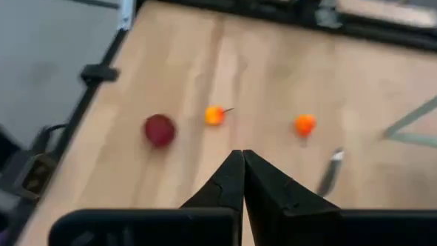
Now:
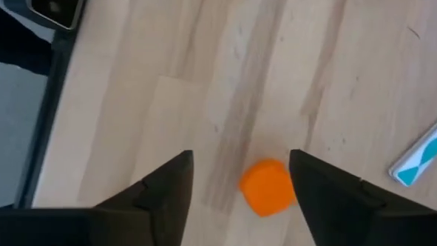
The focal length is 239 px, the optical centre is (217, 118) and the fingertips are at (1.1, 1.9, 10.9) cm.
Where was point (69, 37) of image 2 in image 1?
[33, 202]
